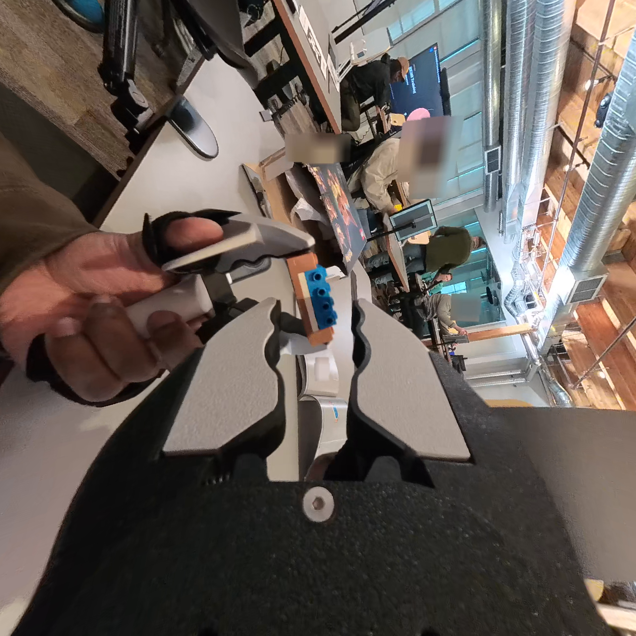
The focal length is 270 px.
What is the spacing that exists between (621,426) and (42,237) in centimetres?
95.8

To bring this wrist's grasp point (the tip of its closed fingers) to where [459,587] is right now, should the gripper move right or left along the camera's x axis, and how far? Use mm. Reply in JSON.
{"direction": "right", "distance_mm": 22}

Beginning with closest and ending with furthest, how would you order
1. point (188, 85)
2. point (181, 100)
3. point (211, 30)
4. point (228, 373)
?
1. point (228, 373)
2. point (211, 30)
3. point (181, 100)
4. point (188, 85)

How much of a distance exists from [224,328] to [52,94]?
145.8cm

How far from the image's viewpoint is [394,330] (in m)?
0.105

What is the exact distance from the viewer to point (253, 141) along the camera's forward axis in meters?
0.487

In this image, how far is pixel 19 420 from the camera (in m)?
0.163

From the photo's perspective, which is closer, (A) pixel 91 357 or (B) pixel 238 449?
(B) pixel 238 449

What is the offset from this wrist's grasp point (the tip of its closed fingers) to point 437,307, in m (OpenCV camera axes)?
(1.822, -0.145, 3.915)

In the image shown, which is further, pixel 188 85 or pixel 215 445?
pixel 188 85

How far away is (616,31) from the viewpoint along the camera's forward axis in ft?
9.022

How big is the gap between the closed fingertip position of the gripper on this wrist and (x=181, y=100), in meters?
0.374

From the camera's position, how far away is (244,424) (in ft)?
0.223

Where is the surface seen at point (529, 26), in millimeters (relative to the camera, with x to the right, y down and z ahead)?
(2918, -4024, 3681)

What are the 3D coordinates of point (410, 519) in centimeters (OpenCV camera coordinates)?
(1.7, 3.7, 4.8)

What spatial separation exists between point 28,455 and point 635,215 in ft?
16.009

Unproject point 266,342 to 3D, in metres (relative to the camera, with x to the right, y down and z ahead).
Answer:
(-0.019, 0.009, 0.096)

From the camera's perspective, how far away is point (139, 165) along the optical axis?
0.276 meters

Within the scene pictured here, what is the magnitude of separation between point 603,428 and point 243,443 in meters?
0.838

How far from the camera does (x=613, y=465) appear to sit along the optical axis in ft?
1.778

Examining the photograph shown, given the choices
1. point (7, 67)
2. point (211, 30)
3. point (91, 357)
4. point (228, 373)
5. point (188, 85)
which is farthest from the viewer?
point (7, 67)

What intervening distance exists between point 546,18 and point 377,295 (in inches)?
153.21

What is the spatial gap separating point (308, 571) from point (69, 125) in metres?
1.478

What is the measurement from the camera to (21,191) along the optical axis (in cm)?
14.8

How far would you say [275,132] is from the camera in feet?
1.889

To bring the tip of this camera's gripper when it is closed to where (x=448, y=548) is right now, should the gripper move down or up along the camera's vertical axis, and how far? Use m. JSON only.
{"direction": "down", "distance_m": 0.047}

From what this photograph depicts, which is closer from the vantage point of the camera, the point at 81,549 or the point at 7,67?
the point at 81,549
